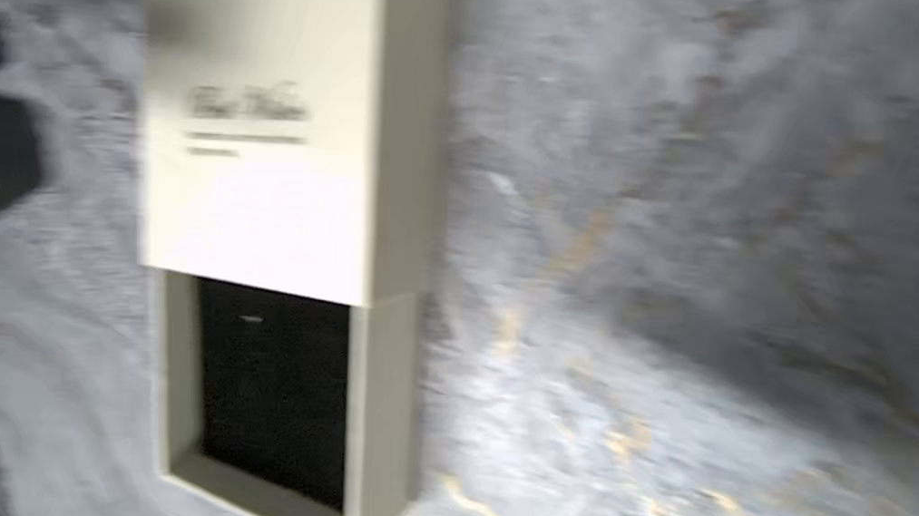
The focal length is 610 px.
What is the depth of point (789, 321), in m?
0.131
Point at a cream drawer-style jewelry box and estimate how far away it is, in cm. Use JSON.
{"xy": [294, 91], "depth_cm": 14.5}
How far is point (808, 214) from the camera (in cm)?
12.7
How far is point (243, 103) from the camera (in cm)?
15.3
